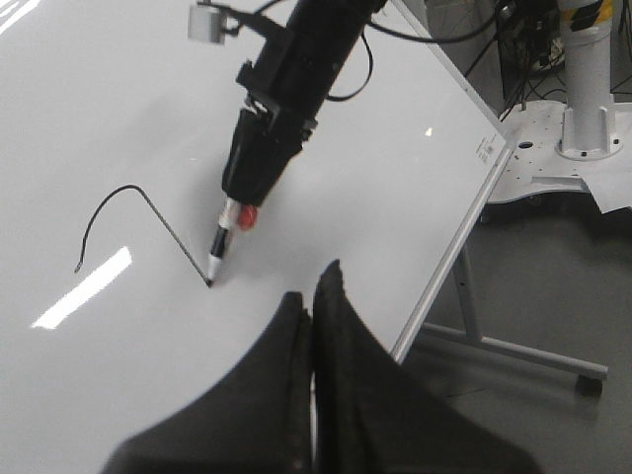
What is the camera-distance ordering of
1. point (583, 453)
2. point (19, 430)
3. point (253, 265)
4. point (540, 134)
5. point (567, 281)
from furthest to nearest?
point (540, 134) > point (567, 281) > point (583, 453) > point (253, 265) > point (19, 430)

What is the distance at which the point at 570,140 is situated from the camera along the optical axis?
1.838 meters

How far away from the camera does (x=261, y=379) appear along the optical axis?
0.080 metres

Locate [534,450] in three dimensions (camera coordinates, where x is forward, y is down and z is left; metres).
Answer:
(1.123, 0.542, -0.501)

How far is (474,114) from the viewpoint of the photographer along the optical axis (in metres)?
0.760

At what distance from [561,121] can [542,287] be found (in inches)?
34.98

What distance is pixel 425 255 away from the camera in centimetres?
59.2

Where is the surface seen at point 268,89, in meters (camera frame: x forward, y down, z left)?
(0.377, -0.098, 0.038)

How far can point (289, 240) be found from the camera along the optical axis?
1.629ft

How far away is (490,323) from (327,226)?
1.093m

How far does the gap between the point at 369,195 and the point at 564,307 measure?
43.31 inches

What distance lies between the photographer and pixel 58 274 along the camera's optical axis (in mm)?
389

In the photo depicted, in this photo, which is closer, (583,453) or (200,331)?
(200,331)

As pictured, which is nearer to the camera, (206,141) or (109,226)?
(109,226)

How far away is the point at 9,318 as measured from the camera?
362 mm

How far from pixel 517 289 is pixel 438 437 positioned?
62.53 inches

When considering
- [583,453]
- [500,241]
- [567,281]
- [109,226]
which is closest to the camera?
[109,226]

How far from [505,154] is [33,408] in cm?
69.8

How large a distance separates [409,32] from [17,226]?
550 millimetres

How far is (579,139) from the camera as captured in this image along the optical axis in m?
1.807

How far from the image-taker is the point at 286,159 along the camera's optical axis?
1.333 ft

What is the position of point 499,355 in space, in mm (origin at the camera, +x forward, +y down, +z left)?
(1346, 389, -503)

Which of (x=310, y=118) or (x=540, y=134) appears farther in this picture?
(x=540, y=134)
